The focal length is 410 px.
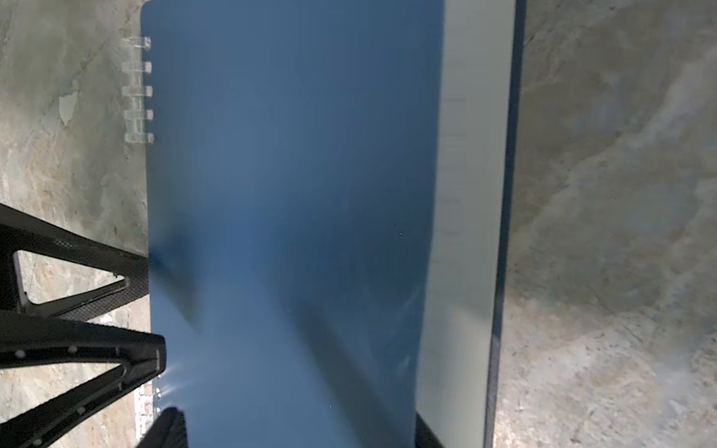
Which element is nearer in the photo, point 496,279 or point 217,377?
point 496,279

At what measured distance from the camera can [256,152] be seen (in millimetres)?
136

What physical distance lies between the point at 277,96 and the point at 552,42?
0.08 meters

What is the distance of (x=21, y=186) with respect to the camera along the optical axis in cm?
22.4

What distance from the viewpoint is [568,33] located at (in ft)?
0.40

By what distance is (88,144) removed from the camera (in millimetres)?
196

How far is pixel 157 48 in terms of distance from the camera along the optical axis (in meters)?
0.17

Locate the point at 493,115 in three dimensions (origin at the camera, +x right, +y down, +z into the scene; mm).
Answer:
(39, -31, 132)

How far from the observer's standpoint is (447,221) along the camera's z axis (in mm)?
141

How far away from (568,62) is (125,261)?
18.5cm

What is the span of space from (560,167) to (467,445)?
0.09 metres

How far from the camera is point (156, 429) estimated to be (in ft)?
0.28

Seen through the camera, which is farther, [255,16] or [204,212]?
[204,212]

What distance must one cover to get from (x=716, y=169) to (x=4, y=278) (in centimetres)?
24.1

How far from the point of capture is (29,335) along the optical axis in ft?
0.38

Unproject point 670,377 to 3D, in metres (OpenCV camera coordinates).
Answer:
(0.079, 0.037, 0.130)

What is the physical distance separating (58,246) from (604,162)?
19.9 cm

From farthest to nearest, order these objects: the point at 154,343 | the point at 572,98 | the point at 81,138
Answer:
the point at 81,138, the point at 154,343, the point at 572,98

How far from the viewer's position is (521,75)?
0.421 ft

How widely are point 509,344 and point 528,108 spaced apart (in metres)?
0.07

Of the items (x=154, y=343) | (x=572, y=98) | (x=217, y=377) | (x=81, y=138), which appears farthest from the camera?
(x=81, y=138)

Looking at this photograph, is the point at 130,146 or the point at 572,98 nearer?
the point at 572,98

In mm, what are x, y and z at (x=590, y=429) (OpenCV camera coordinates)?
(64, 54, 138)
